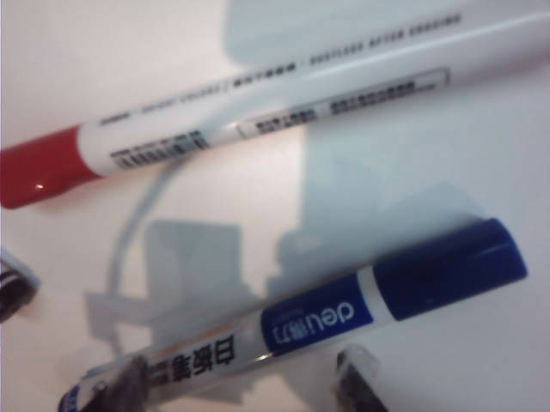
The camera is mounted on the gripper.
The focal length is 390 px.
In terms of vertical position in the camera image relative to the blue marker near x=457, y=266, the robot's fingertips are further down.
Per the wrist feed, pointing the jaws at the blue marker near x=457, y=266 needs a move up.
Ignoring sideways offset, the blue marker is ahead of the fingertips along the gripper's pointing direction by 0.8 cm.
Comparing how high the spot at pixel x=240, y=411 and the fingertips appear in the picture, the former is lower.
